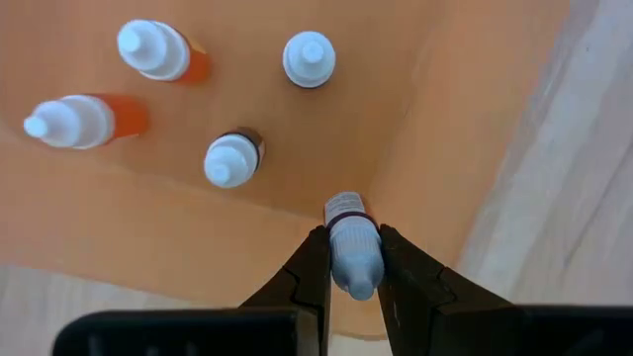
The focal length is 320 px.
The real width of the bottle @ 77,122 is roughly 2 centimeters.
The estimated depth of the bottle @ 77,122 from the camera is 10 centimeters.
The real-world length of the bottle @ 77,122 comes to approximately 5 centimeters.
